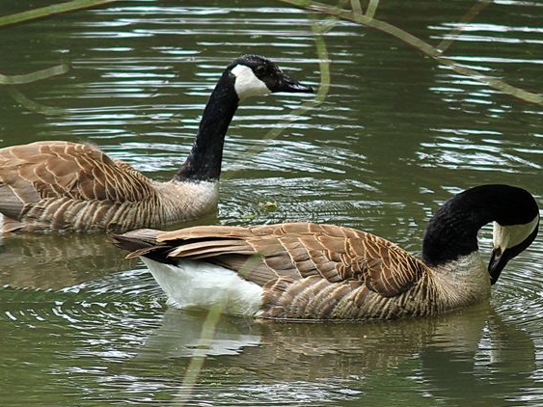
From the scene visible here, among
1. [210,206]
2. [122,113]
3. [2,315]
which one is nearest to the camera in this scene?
[2,315]

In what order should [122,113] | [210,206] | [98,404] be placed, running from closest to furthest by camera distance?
[98,404] → [210,206] → [122,113]

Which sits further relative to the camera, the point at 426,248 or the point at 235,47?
the point at 235,47

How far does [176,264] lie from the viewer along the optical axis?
65.2 feet

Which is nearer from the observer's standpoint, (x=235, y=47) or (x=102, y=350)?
(x=102, y=350)

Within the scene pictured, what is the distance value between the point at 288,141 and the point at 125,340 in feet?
32.7

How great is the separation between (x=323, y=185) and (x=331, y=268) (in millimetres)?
5993

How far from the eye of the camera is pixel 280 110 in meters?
31.3

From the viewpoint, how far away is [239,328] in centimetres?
1998

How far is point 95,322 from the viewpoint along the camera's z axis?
64.8ft

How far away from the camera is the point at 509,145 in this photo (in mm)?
28424

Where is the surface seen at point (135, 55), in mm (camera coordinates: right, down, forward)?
(-1680, -1829, 34155)

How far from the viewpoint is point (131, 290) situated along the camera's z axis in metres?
21.4

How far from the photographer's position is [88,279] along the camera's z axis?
71.9 feet

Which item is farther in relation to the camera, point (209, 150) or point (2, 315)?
point (209, 150)

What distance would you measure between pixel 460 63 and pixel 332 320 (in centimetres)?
1219

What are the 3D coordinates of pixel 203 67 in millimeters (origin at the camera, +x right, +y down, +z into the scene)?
(-823, -1628, 33209)

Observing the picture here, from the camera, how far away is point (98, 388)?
56.8 ft

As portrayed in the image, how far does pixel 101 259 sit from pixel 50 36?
42.5ft

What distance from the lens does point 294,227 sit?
67.9 feet

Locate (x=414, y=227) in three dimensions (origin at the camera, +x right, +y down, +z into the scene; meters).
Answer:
(1.25, 0.21, 24.21)

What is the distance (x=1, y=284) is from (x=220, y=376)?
3837 mm

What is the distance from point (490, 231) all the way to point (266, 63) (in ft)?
9.53
